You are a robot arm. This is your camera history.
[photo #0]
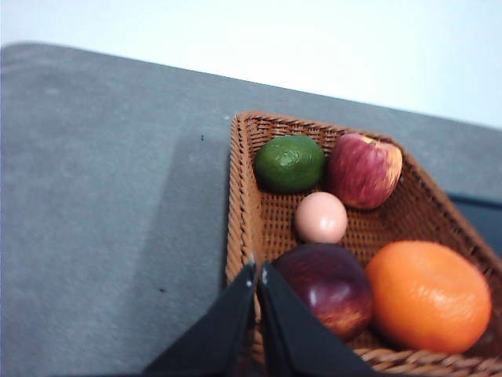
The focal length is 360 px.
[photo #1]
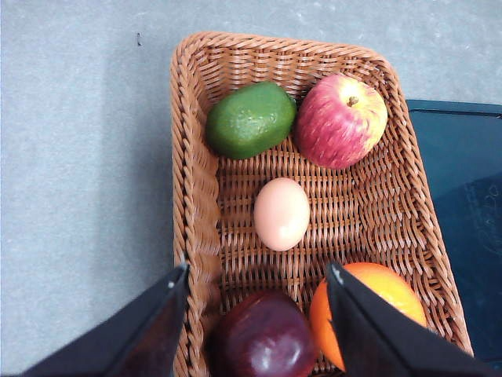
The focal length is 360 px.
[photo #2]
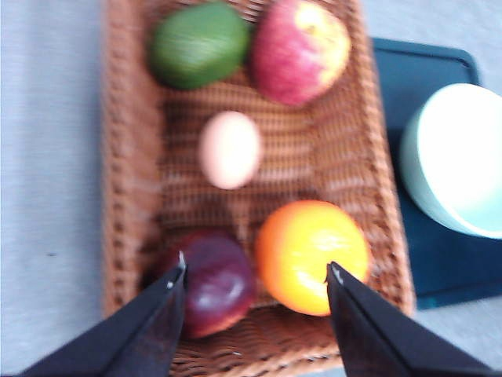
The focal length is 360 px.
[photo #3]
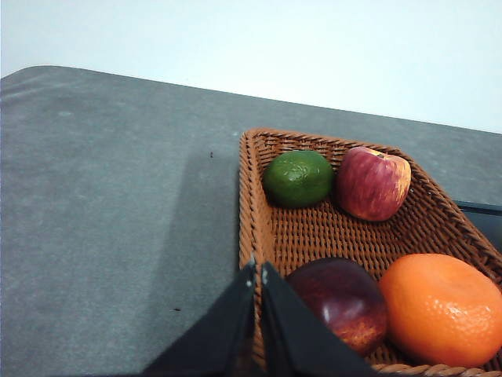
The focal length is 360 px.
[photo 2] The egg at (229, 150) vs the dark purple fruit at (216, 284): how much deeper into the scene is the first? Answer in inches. From the camera, the egg at (229, 150) is more distant than the dark purple fruit at (216, 284) by 1.8 in.
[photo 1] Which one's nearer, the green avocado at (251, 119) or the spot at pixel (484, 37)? Of the green avocado at (251, 119) and the spot at pixel (484, 37), the one in front from the camera's view is the green avocado at (251, 119).
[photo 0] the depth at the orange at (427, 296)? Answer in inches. From the lens, the orange at (427, 296) is about 8.3 in away.
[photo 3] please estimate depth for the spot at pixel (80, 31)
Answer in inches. From the lens, the spot at pixel (80, 31) is about 25.5 in away.
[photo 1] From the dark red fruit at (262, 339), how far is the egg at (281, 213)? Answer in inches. Going straight from the dark red fruit at (262, 339) to the egg at (281, 213) covers 3.6 in.
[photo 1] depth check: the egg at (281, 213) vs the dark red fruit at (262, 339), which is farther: Depth comparison of the egg at (281, 213) and the dark red fruit at (262, 339): the farther is the egg.
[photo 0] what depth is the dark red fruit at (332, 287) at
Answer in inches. The camera depth at the dark red fruit at (332, 287) is 7.7 in.
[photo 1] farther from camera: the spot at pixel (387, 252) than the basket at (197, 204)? yep
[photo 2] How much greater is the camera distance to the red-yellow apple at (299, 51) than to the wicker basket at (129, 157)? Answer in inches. The depth offset of the red-yellow apple at (299, 51) relative to the wicker basket at (129, 157) is 1.4 in.
